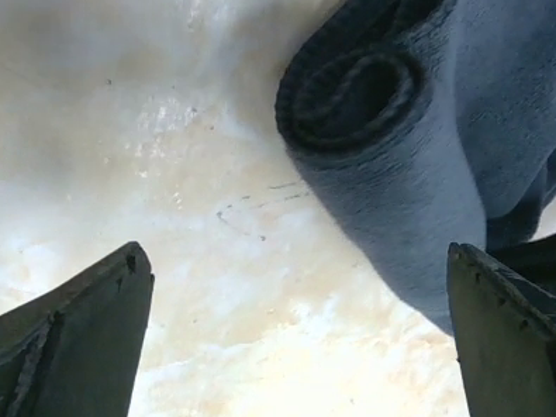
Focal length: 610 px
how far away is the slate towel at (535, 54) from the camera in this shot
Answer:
0.212 metres.
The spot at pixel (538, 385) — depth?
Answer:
0.094 metres.
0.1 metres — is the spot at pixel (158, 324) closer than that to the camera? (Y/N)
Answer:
N.
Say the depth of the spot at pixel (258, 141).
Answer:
0.190 metres.
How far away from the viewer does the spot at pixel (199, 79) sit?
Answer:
0.170 metres.
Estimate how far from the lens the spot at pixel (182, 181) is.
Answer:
0.184 metres.
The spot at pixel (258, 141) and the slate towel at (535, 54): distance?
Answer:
0.107 metres.
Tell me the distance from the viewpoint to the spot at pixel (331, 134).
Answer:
0.173 metres.
